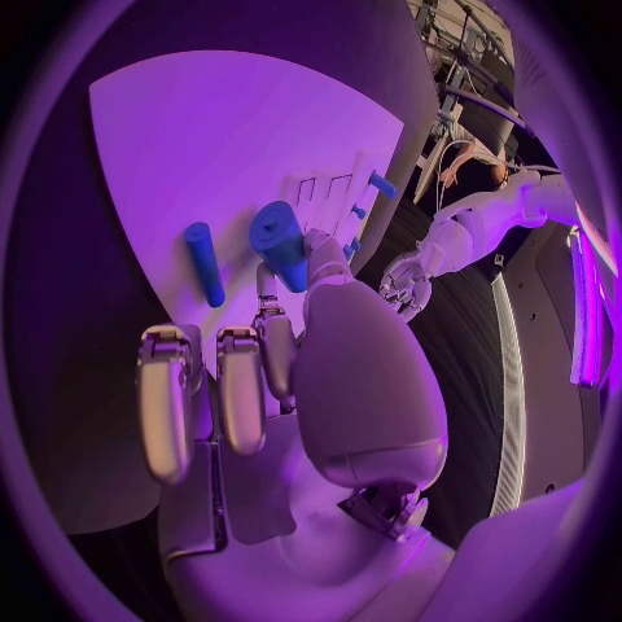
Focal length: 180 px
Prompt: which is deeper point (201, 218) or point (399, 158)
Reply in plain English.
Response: Checking point (201, 218) against point (399, 158), the farther from the camera turns out to be point (399, 158).

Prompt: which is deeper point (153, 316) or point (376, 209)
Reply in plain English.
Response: Checking point (153, 316) against point (376, 209), the farther from the camera turns out to be point (376, 209).

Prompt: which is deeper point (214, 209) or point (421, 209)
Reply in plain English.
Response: Checking point (214, 209) against point (421, 209), the farther from the camera turns out to be point (421, 209).

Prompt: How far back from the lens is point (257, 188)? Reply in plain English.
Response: The distance from the camera to point (257, 188) comes out to 10.6cm.

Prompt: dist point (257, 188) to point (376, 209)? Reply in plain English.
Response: The segment joining point (257, 188) and point (376, 209) has a length of 36.0cm.

